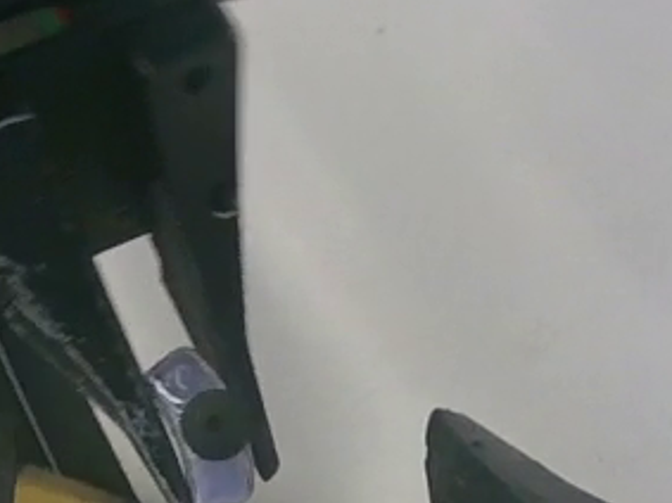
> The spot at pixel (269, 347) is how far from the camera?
The camera is 20.9 in from the spot at pixel (269, 347).
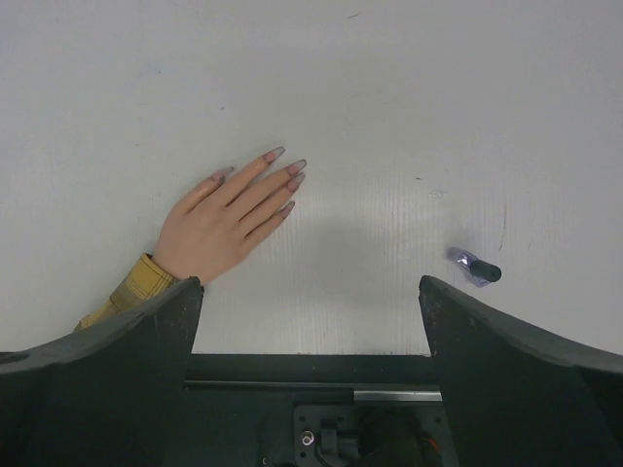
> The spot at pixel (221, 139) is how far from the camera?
The camera is 15.4 in from the spot at pixel (221, 139).
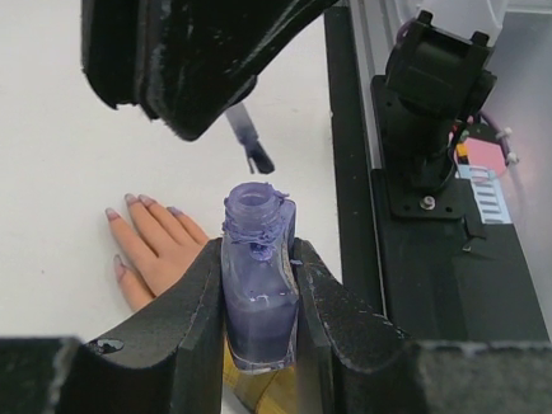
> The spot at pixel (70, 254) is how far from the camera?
The camera is 17.0 in from the spot at pixel (70, 254).
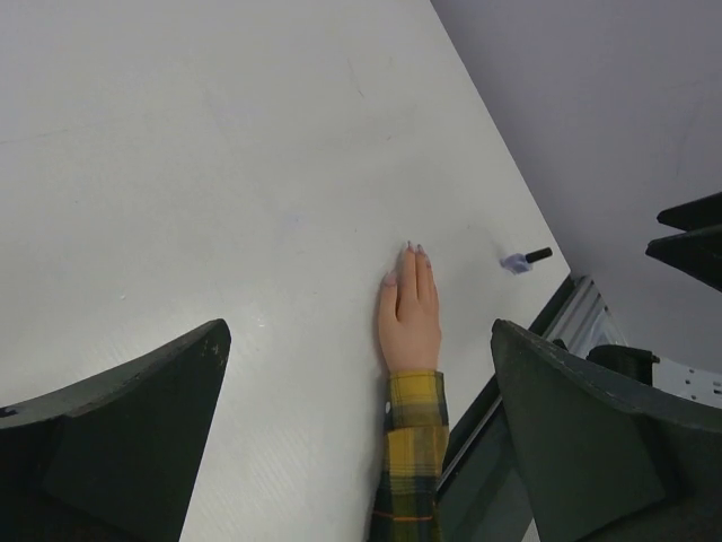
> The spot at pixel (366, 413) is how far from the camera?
The camera is 17.8 in from the spot at pixel (366, 413).
